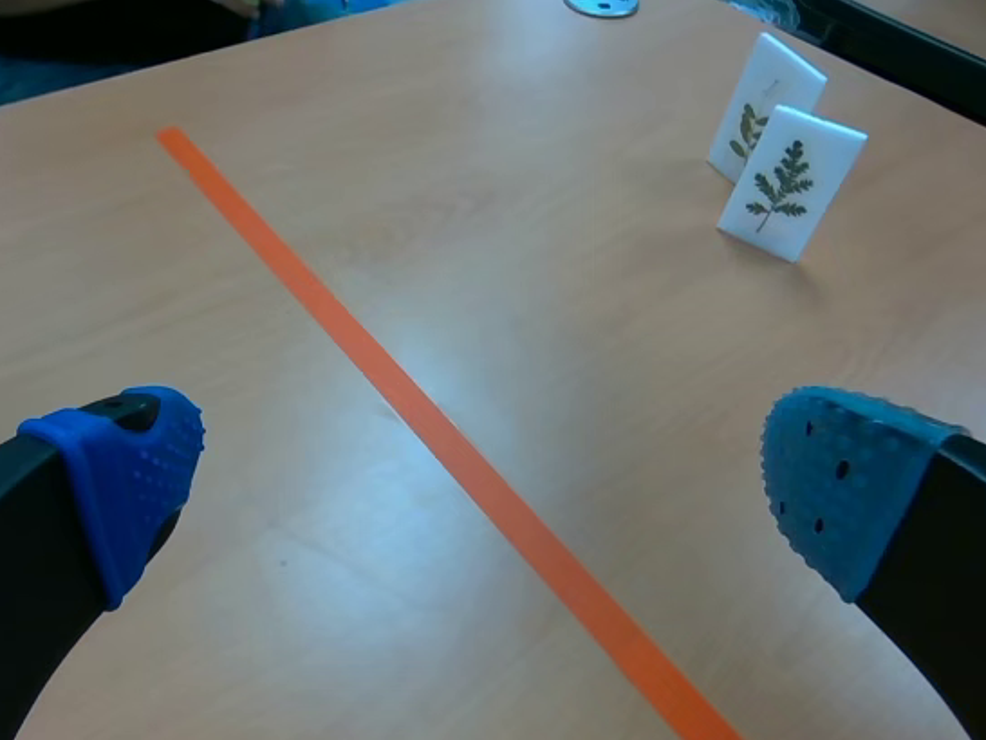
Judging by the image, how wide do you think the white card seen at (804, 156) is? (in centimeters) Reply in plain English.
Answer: The white card seen at (804, 156) is approximately 5.5 cm in width.
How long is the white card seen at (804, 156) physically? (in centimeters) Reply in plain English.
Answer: The maximum extent of the white card seen at (804, 156) is roughly 8.3 cm.
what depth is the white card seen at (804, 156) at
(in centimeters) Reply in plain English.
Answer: By my estimate, the white card seen at (804, 156) is 42.8 cm from the camera.
